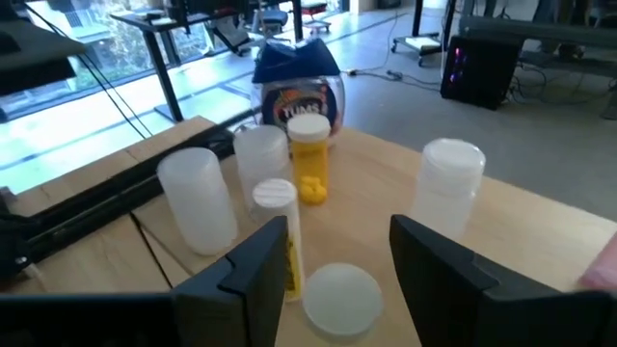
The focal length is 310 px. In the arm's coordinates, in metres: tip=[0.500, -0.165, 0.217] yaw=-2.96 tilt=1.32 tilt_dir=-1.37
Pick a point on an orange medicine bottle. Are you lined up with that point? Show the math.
Orange medicine bottle: at (309, 124)
Spot straight below the gripper: (348, 337)
Error right in the picture ≈ -0.014 m
Error up in the picture ≈ 0.100 m
Picture right, in the arm's axes = (cos(yaw), sin(yaw)) = (cos(-2.96), sin(-2.96)) = (-0.984, -0.181)
Picture up, in the arm's axes = (-sin(yaw), cos(yaw)) = (0.181, -0.984)
Move = error right × picture right + error up × picture up = -0.014 × (-0.984, -0.181) + 0.100 × (0.181, -0.984) = (0.032, -0.096) m
Target = tip + move = (0.500, -0.165) + (0.032, -0.096) = (0.532, -0.261) m
Distance to move = √(0.032² + (-0.096)²) = 0.101 m
Lined up (within 0.02 m)? 0.101 ≥ 0.02, so no
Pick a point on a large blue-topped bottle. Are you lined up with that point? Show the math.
Large blue-topped bottle: at (296, 77)
Spot straight below the gripper: (348, 337)
Error right in the picture ≈ -0.024 m
Error up in the picture ≈ 0.155 m
Picture right, in the arm's axes = (cos(yaw), sin(yaw)) = (cos(-2.96), sin(-2.96)) = (-0.984, -0.181)
Picture up, in the arm's axes = (-sin(yaw), cos(yaw)) = (0.181, -0.984)
Move = error right × picture right + error up × picture up = -0.024 × (-0.984, -0.181) + 0.155 × (0.181, -0.984) = (0.052, -0.148) m
Target = tip + move = (0.500, -0.165) + (0.052, -0.148) = (0.552, -0.313) m
Distance to move = √(0.052² + (-0.148)²) = 0.157 m
Lined up (within 0.02 m)? 0.157 ≥ 0.02, so no
